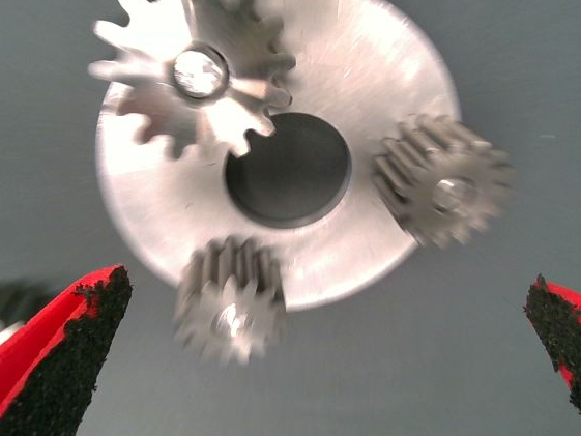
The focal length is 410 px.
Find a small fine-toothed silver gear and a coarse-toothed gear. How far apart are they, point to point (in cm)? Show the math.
Small fine-toothed silver gear: pixel (443, 177), depth ≈ 13.2 cm
Coarse-toothed gear: pixel (199, 62), depth ≈ 11.9 cm
Difference in the image plane ≈ 8.4 cm
Depth difference = 13.2 − 11.9 = 1.3 cm
Straight-line distance = √(difference in the image plane² + depth difference²) = √(8.4² + 1.3²) = 8.5 cm
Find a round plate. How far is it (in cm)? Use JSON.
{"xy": [370, 70], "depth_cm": 14.5}
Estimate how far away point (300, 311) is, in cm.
20.3
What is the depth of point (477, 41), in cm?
15.1
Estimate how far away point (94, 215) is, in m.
0.16
